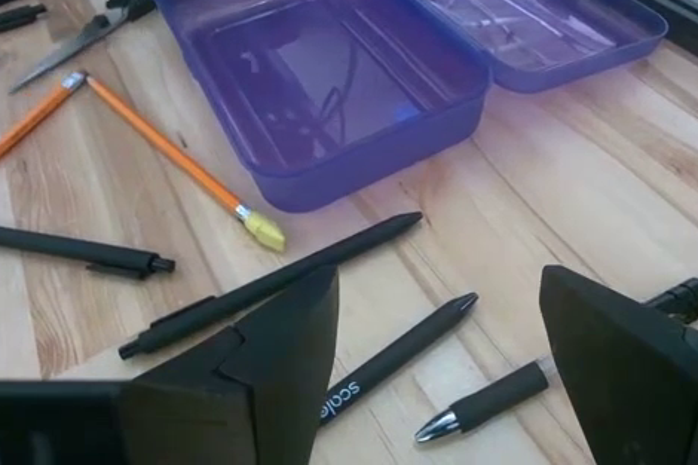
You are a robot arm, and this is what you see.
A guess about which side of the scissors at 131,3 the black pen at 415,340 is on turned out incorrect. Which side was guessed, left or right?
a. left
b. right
a
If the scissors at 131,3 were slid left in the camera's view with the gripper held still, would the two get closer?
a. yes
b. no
b
